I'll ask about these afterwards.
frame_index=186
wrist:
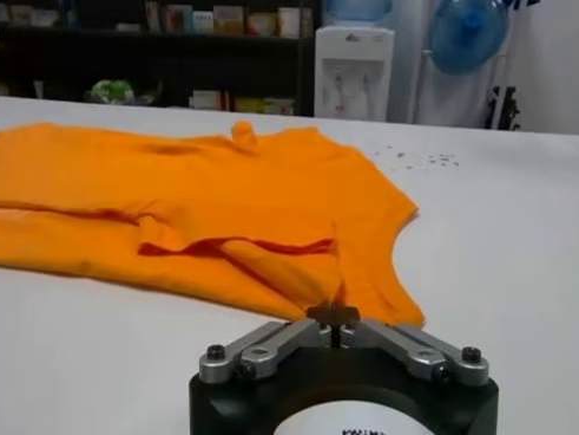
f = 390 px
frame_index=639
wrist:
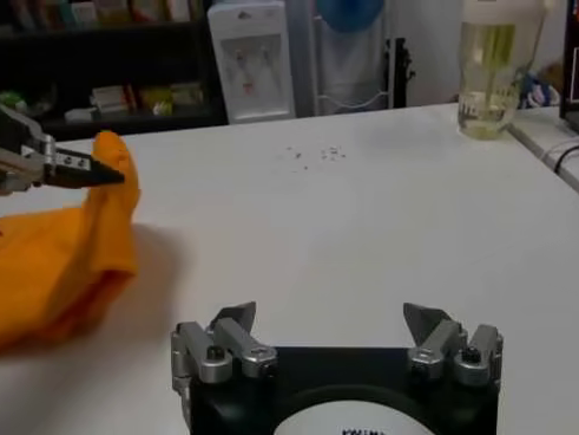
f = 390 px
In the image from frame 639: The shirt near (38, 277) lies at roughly 421 mm from the camera.
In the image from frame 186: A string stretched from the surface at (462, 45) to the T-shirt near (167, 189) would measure 1298 mm.
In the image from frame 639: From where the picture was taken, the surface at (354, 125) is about 681 mm away.
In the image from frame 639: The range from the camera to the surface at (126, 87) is 1922 mm.
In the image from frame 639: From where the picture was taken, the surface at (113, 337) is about 353 mm away.
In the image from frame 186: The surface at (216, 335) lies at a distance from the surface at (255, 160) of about 279 mm.
